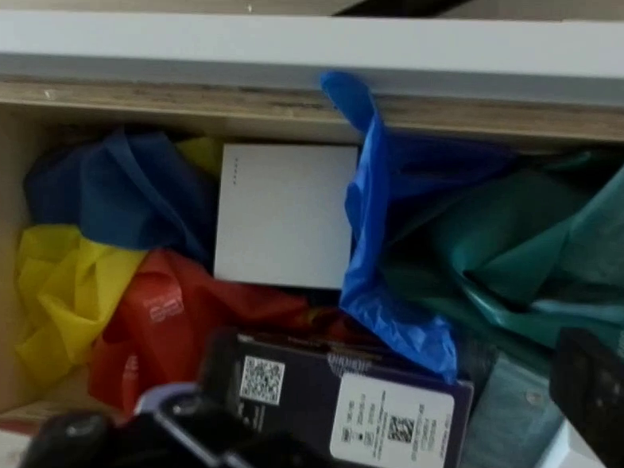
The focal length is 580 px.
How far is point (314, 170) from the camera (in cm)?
30.0
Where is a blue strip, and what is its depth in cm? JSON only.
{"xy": [368, 203], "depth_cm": 25.3}
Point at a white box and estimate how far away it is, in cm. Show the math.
Location: (284, 214)
Endpoints: (279, 286), (290, 143)
Apparent size = sqrt((290 - 279)^2 + (286 - 143)^2) = 143 px
Physical size ≈ 7.4 cm
Distance = focal length * physical size / apparent size = 580 * 7.4 / 143 = 30.0 cm
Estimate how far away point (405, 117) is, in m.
0.248
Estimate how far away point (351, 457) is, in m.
0.261
